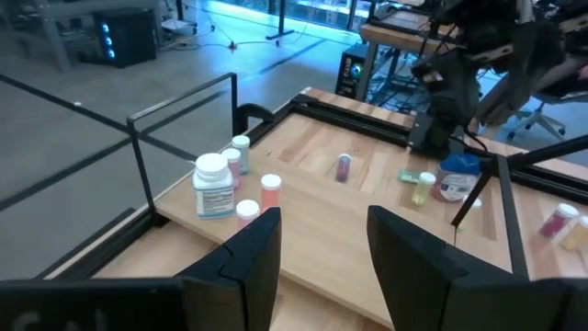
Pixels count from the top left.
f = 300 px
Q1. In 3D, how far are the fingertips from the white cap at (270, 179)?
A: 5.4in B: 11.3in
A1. B

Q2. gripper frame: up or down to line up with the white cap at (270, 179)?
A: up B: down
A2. B

